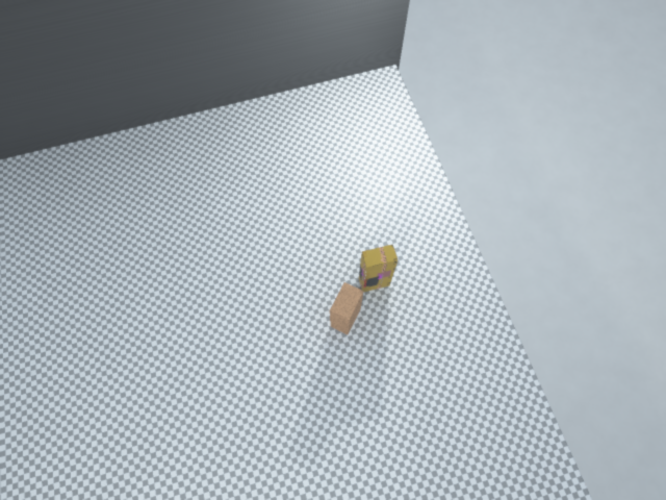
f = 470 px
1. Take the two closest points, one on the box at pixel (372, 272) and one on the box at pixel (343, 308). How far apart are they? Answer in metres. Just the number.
0.04
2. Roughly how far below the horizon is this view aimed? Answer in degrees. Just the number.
67
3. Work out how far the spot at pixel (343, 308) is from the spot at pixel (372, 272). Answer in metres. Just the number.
0.09
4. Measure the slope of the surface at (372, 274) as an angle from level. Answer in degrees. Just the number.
90
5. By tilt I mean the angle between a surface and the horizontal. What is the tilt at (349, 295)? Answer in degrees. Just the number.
0
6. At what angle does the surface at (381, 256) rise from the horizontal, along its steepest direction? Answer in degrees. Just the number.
0
